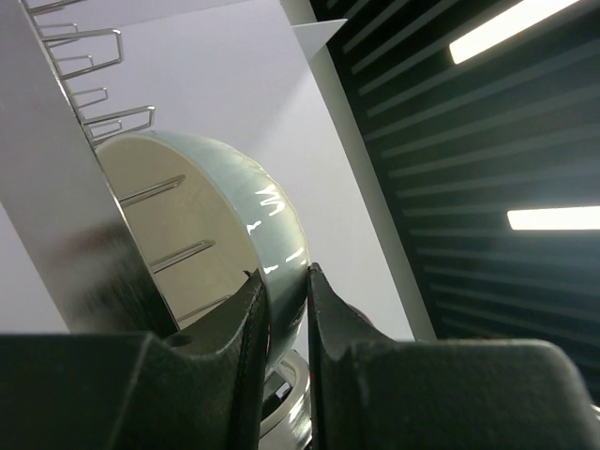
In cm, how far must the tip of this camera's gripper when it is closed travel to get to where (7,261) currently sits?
77.9

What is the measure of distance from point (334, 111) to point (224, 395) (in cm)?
301.0

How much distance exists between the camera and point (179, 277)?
0.18 metres

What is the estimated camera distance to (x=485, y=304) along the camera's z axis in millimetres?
2673

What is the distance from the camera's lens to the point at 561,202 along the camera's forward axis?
6.074ft

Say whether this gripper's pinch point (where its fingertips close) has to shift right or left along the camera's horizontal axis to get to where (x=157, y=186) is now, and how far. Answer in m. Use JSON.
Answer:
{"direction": "left", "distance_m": 0.058}

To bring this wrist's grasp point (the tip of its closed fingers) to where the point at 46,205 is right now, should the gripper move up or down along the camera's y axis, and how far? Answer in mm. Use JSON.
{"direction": "up", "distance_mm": 31}

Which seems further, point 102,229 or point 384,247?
point 384,247

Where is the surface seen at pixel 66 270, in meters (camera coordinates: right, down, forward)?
(-0.077, 0.014, 0.116)

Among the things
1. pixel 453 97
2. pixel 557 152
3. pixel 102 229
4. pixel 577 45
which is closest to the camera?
pixel 102 229

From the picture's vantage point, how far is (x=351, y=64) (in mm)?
2724

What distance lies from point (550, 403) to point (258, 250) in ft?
0.34

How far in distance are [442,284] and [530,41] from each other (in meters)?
1.90

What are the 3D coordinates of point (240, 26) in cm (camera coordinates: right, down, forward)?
(-16.4, -50.5, 91.1)

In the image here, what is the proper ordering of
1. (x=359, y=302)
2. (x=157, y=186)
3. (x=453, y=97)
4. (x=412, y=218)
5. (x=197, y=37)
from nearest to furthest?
(x=157, y=186), (x=197, y=37), (x=359, y=302), (x=453, y=97), (x=412, y=218)

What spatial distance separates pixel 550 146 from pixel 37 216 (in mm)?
2116

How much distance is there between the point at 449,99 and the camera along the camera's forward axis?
6.984ft

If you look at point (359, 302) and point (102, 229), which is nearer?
point (102, 229)

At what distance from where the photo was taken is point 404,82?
92.95 inches

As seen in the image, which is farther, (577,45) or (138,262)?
(577,45)

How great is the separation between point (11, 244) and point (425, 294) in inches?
121.88

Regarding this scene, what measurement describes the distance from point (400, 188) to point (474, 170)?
0.73m

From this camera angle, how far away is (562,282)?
6.759 ft

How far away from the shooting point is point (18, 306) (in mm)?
693

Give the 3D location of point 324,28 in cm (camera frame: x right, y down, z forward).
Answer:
(6.4, -67.9, 123.8)

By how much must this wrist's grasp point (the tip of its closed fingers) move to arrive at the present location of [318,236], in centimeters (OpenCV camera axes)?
(4.1, -0.1, 83.0)

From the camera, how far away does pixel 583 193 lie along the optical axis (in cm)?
173.5
